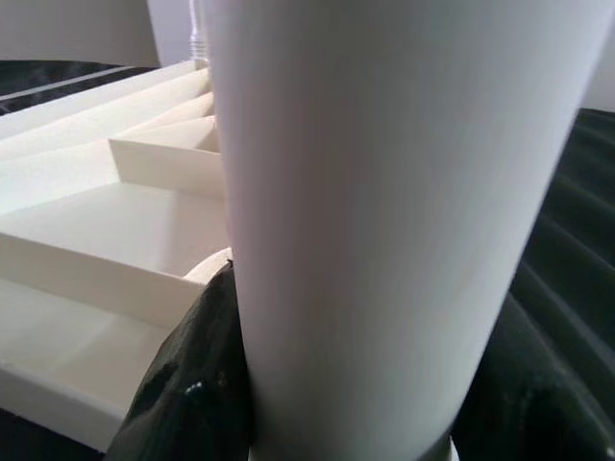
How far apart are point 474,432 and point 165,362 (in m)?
0.05

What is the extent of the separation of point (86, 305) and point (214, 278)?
0.14 metres

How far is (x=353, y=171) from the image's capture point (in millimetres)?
51

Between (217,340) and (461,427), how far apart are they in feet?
0.13

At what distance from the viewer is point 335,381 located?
0.178ft

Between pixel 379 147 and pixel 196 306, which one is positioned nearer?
pixel 379 147

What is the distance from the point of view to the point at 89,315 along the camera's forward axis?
0.591ft

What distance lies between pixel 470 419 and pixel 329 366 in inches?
0.98

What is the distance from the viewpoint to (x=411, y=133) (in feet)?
0.16

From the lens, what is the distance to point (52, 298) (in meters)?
0.19

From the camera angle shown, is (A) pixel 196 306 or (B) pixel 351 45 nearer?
(B) pixel 351 45

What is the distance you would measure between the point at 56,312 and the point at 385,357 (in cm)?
18.1

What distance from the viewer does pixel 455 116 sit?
47mm

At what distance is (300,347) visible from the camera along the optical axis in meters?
0.05

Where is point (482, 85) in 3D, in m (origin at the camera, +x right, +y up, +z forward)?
(0.021, 0.016, 0.046)

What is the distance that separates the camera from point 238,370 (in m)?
0.06

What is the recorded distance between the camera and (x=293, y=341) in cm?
5.4

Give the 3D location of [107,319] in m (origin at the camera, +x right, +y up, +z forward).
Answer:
(-0.090, -0.045, 0.179)

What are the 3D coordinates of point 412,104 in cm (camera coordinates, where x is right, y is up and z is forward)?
(1.3, 1.4, 4.7)
